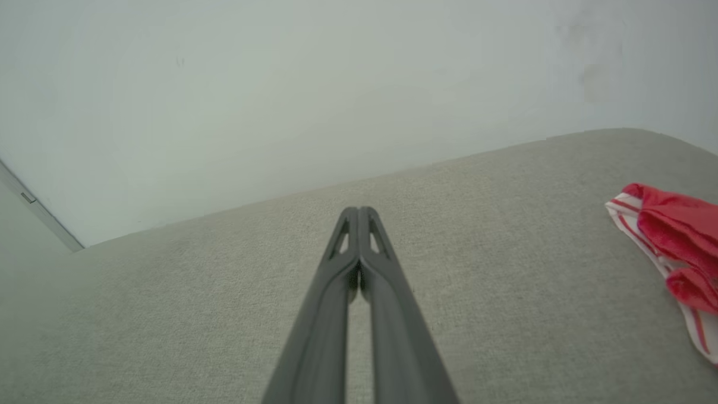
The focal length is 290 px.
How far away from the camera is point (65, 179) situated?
747mm

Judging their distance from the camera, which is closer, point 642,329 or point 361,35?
point 642,329

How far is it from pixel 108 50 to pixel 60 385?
617 mm

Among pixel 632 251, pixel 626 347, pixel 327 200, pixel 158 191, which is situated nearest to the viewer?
pixel 626 347

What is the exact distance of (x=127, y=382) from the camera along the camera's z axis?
24.6cm

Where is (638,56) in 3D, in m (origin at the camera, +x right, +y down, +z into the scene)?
(0.501, -0.261, 0.500)

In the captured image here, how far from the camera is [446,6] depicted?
19.18 inches

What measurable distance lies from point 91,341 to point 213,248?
161 mm

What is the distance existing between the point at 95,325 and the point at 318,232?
0.930 feet

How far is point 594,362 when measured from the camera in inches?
6.68

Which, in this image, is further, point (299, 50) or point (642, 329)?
point (299, 50)

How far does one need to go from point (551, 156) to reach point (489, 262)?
21.1cm

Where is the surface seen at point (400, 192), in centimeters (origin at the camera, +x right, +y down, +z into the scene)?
(5.5, -1.3, 38.7)

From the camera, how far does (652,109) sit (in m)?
0.543

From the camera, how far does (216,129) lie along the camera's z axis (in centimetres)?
63.4

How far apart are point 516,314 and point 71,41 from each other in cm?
89.2

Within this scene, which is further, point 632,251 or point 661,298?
point 632,251

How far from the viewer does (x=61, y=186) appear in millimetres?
759

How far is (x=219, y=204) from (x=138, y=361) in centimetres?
52.1

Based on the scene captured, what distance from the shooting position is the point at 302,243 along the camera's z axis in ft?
1.134

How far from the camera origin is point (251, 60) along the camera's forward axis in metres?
0.555

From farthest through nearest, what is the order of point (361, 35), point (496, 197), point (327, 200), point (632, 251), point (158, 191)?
point (158, 191) > point (361, 35) > point (327, 200) > point (496, 197) > point (632, 251)

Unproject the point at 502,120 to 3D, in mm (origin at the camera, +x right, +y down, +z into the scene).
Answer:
(286, -164, 579)
